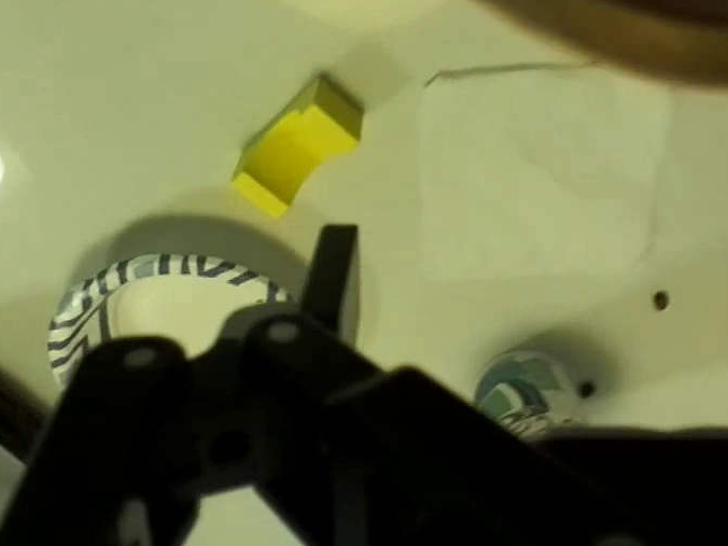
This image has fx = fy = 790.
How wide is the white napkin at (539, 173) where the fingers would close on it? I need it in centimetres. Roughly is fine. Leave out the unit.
12
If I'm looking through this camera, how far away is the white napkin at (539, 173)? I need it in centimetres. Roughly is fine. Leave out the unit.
41
